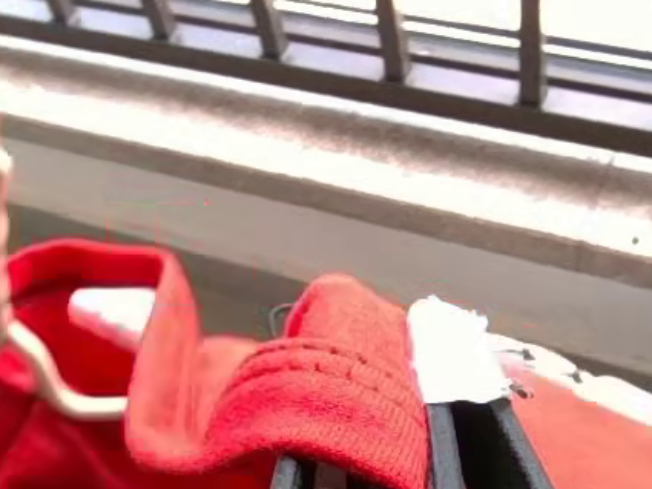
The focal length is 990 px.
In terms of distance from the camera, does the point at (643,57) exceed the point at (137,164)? No
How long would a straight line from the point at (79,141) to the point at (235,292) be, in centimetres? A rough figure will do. About 27 cm
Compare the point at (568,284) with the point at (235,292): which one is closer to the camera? The point at (568,284)
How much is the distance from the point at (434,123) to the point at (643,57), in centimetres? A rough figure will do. About 20 cm
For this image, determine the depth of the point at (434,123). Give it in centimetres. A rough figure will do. About 98 cm
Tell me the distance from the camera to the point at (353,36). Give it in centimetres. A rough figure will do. About 99 cm
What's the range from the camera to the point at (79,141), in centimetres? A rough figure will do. About 109 cm
